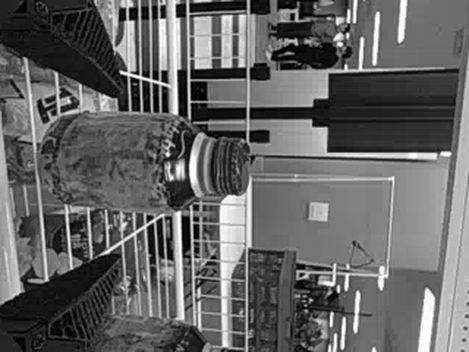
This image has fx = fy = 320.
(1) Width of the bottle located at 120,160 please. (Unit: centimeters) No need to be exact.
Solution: Approximately 6 centimeters.
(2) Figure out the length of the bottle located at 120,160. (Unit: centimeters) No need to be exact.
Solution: I'd put the bottle located at 120,160 at 13 centimeters.
